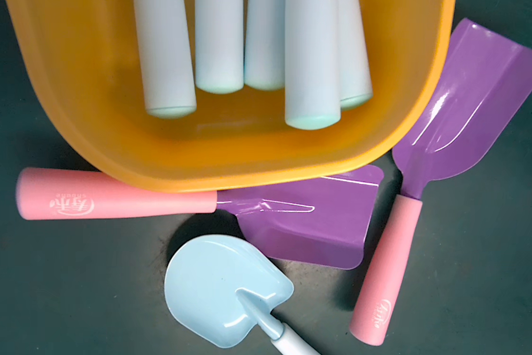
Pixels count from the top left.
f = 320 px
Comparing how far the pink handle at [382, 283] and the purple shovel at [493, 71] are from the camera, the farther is the pink handle.
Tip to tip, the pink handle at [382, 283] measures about 4.1 inches.
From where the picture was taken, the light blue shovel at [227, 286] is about 8.6 inches away.
